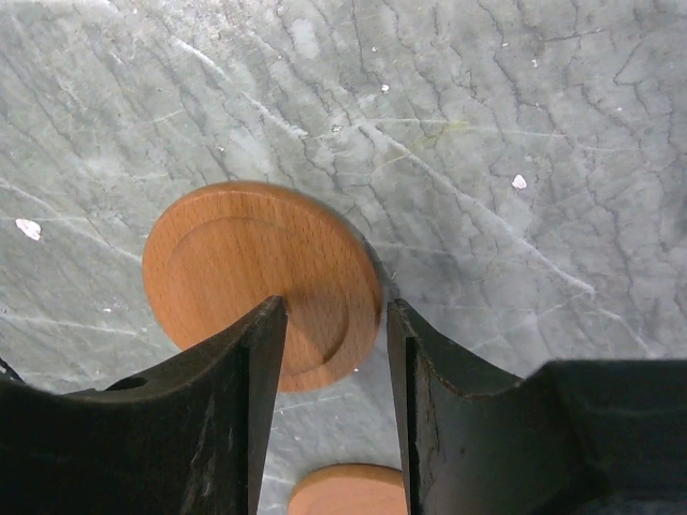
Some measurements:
The estimated depth of the point at (567, 29) from the camera is 104 mm.
The estimated depth of the point at (103, 176) from the camera is 148 mm.
The estimated depth of the point at (228, 454) from the camera is 90 mm.
The estimated depth of the point at (155, 487) from the camera is 62 mm.
The estimated depth of the point at (224, 395) from the camera is 87 mm.
The estimated depth of the point at (277, 424) from the camera is 197 mm.
